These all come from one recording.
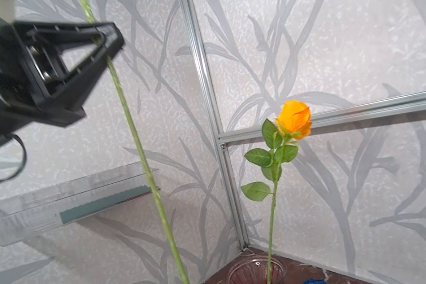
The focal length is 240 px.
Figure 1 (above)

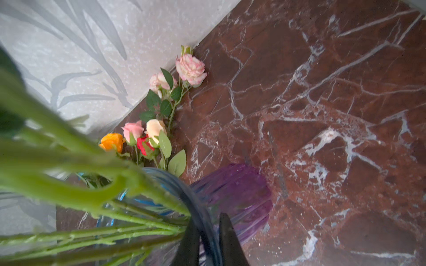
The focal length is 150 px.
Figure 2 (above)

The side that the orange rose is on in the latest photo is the left.
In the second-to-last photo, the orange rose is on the right.
